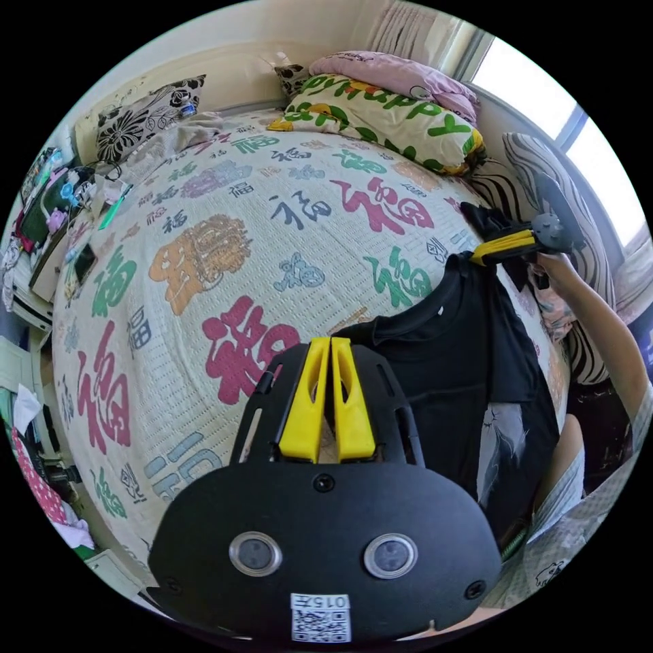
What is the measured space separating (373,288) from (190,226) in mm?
406

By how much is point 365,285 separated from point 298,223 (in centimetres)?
18.3

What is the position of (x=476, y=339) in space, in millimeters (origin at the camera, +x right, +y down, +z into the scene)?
(299, 11, 324)

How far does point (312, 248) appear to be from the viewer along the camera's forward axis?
31.8 centimetres

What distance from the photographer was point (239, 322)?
0.263 meters

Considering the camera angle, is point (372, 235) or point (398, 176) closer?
point (372, 235)

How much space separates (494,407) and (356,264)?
38.4 centimetres

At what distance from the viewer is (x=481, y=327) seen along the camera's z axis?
0.334 m

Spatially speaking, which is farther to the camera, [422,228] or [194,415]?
[422,228]

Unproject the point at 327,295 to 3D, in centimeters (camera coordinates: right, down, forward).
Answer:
(-0.4, -6.0, 29.4)

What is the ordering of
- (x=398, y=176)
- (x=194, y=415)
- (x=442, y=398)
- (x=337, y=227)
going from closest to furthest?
(x=194, y=415) < (x=442, y=398) < (x=337, y=227) < (x=398, y=176)

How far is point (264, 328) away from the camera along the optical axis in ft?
0.872

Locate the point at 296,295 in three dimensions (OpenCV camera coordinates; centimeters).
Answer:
(-5.2, -6.0, 28.7)

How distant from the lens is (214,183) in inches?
14.16

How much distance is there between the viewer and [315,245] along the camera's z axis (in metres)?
0.321

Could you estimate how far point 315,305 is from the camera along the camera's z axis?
0.287 m

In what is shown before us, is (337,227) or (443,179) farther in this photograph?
(443,179)

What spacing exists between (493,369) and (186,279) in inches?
24.18

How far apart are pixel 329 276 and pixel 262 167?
43.1 centimetres

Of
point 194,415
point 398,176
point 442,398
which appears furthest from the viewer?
point 398,176

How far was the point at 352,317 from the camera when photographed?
28.8 cm

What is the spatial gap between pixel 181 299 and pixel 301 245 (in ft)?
0.747

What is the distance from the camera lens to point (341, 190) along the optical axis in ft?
1.278
